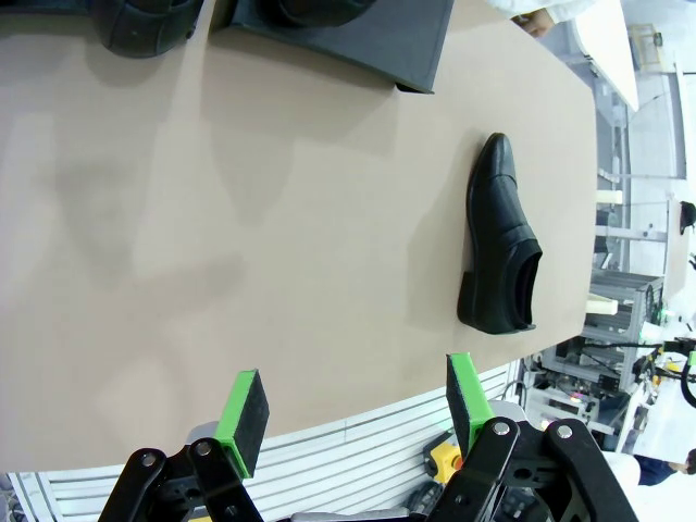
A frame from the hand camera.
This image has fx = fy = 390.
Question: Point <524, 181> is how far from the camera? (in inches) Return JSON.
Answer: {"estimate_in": 23.4}

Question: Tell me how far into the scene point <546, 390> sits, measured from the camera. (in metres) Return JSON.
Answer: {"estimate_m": 2.490}

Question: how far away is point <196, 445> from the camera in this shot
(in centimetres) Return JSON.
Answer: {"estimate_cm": 9.8}

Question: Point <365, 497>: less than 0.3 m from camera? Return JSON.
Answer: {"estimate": false}

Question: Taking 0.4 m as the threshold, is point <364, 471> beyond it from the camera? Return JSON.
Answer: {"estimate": true}

